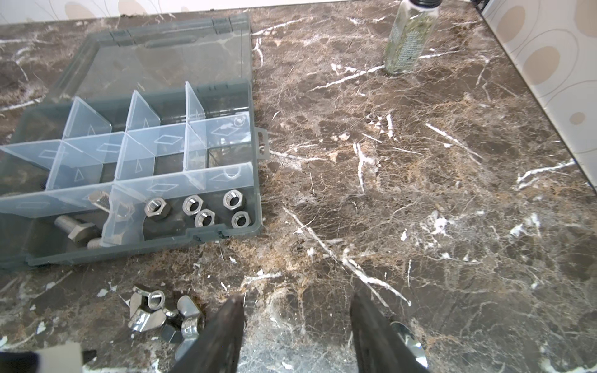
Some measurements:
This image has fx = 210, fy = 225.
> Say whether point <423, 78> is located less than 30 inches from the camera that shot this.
Yes.
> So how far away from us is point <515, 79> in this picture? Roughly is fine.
13 inches.
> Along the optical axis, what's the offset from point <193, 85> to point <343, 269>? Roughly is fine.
-4 inches.
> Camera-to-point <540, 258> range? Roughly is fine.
9 inches.
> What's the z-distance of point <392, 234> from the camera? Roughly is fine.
10 inches.
